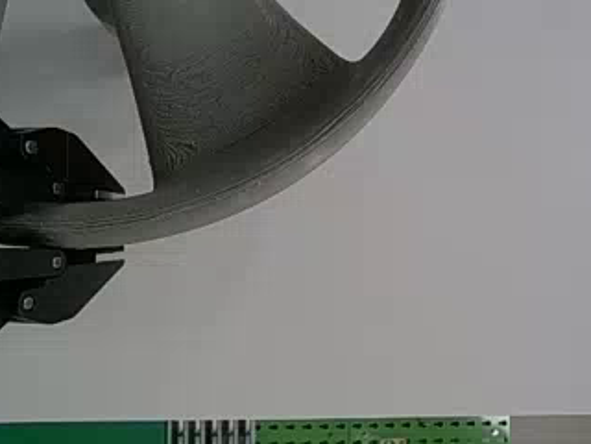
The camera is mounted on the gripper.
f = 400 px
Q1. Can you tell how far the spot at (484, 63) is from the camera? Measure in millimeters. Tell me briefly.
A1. The spot at (484, 63) lies at roughly 315 mm from the camera.

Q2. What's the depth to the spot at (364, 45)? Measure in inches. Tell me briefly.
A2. In this image, the depth of the spot at (364, 45) is roughly 12.2 in.

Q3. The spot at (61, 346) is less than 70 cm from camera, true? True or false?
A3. True

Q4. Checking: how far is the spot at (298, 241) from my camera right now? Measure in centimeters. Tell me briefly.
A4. Looking through the camera, the spot at (298, 241) is about 30.3 cm away.

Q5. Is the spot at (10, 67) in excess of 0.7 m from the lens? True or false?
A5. False

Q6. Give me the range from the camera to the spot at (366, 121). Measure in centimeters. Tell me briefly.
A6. Relative to the camera, the spot at (366, 121) sits at a depth of 12.9 cm.

